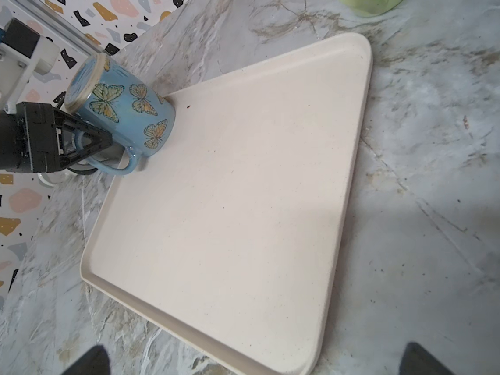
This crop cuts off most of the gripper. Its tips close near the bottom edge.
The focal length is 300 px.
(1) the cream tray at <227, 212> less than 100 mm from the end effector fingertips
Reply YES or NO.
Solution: NO
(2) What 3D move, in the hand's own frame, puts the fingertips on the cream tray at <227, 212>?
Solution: left: 29 mm, down: 56 mm, forward: 184 mm
